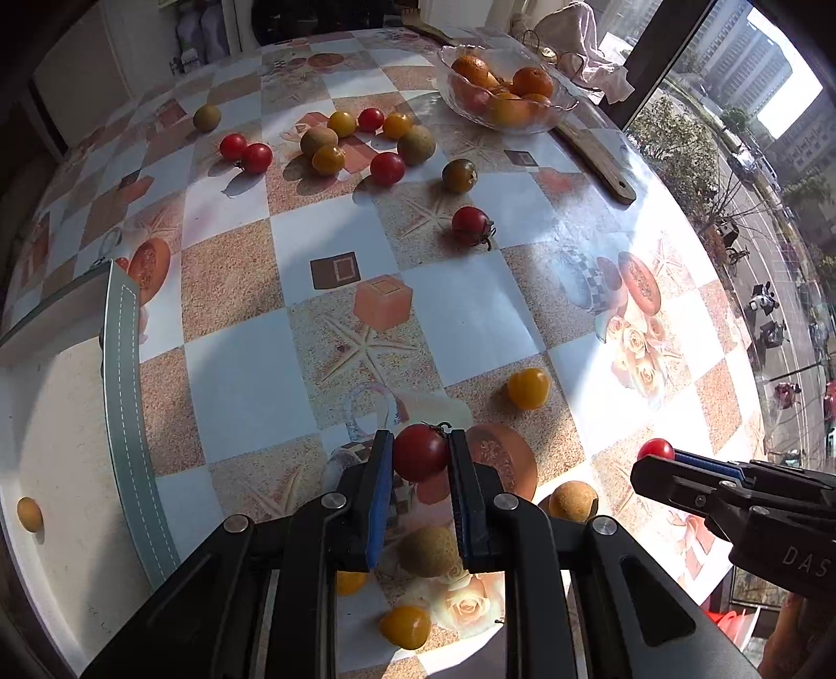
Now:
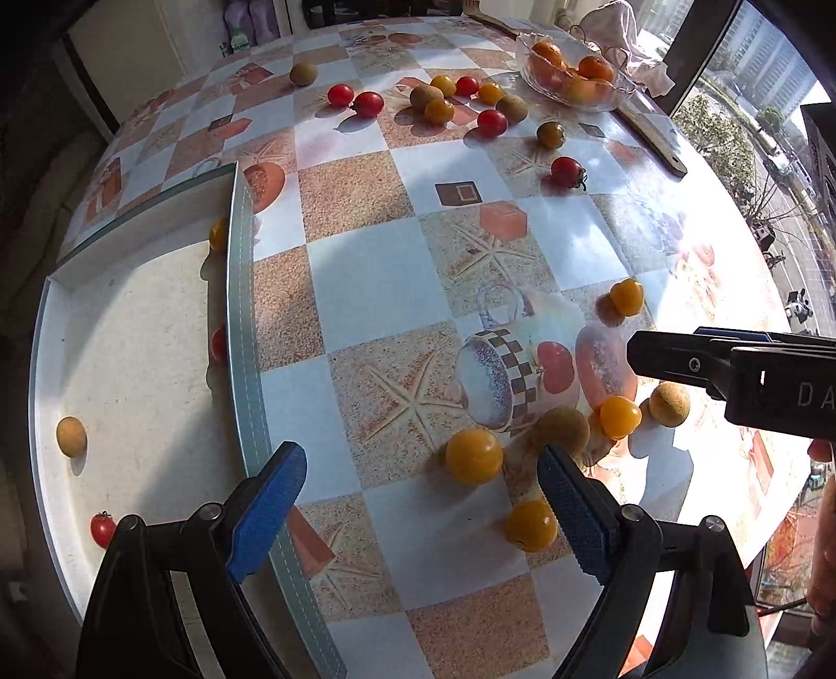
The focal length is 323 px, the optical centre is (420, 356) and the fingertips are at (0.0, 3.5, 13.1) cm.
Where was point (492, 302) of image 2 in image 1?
[361, 409]
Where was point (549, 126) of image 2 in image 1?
[456, 165]
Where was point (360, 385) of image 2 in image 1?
[236, 497]
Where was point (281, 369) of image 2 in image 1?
[173, 476]
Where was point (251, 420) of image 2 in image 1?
[149, 530]
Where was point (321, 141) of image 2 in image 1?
[206, 210]
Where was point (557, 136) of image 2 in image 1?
[465, 177]
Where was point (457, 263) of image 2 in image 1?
[324, 365]
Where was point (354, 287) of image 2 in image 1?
[224, 397]
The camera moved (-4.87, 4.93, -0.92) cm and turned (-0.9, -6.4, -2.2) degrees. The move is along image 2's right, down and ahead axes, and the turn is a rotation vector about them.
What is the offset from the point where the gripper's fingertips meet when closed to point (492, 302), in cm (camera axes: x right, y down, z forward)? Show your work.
Same point in image 1: (361, 409)
Lens distortion: small
Corrected for the turn = (361, 409) rotated by (0.9, 6.4, 2.2) degrees = (396, 402)
Disparity in y = 402 - 302 = 100 px
Pixels from centre = 402 - 356 = 46 px
Depth = (focal length × move down - pixels from centre × move ahead) / disparity = (323 × 4.93 - 46 × (-0.92)) / 100 = (1592.39 - (-42.32)) / 100 = 1634.71 / 100 = 16.3 cm
Right of the camera = (x - centre x) × depth / focal length = (492 - 420) × 16.3 / 323 = 3.6 cm
Down from the camera = (y - centre y) × depth / focal length = (302 - 356) × 16.3 / 323 = -2.7 cm
Offset = (right, down, depth) - fingertips = (3.6, -2.7, 16.3) - (0.0, 3.5, 13.1) = (3.6, -6.2, 3.2) cm
If I closed now, would that point be between the fingertips? no
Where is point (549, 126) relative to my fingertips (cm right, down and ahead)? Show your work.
Same point in image 1: (456, 165)
Lens distortion: too large to triangulate
Estimated depth ≈ 17.8 cm
Right of the camera ≈ 9.5 cm
Down from the camera ≈ -16.9 cm
Offset = (right, down, depth) - fingertips = (9.5, -16.9, 17.8) - (0.0, 3.5, 13.1) = (9.5, -20.4, 4.7) cm
If I closed now, would that point be between the fingertips? no
